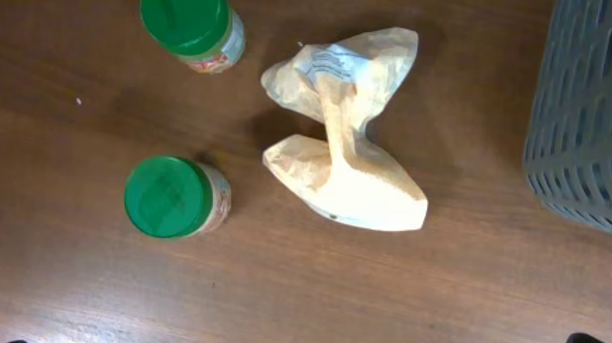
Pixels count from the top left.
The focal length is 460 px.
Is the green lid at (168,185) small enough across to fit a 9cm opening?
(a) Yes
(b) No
(a) Yes
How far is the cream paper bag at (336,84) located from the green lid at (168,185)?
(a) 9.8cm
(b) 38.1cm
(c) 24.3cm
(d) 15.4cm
(d) 15.4cm
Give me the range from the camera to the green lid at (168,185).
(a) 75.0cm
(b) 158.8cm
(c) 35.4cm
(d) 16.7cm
(c) 35.4cm
